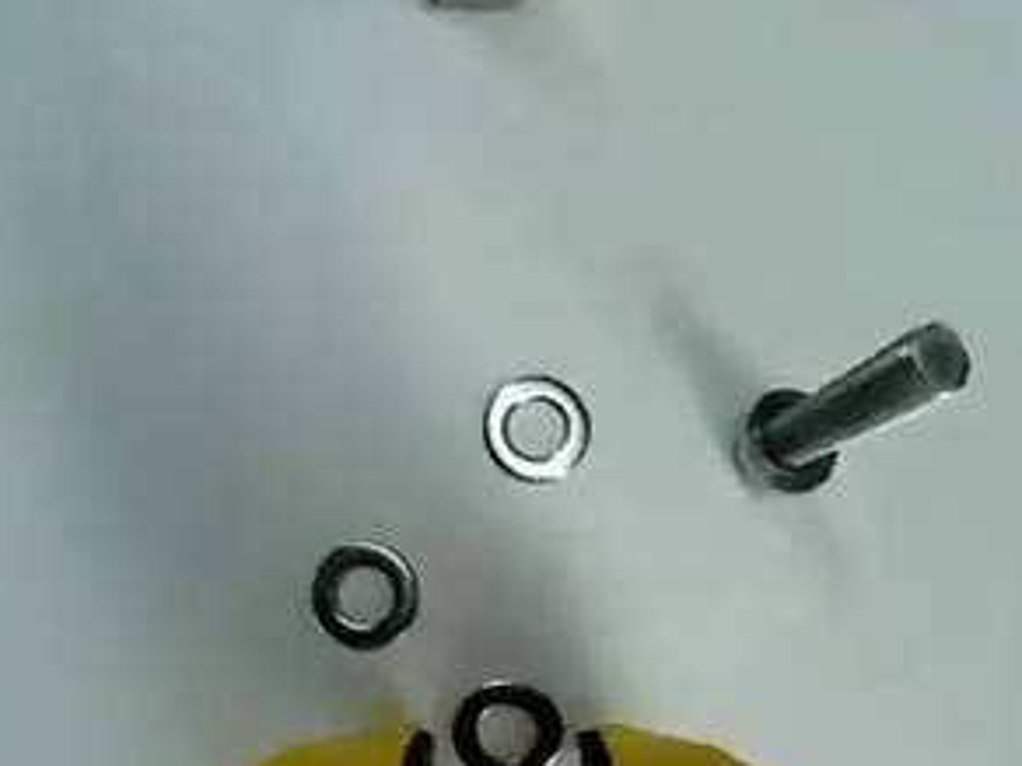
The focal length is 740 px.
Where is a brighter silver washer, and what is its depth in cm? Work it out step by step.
Pixel: (540, 463)
Opposite edges: (484, 430), (589, 430)
Apparent size = 589 − 484 = 105 px
Actual size ≈ 1.9 cm
Depth = focal length × actual size ÷ apparent size = 740 × 1.9 ÷ 105 = 13.4 cm
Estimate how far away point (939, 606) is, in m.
0.124
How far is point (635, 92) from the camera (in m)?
0.151
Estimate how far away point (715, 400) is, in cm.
13.5
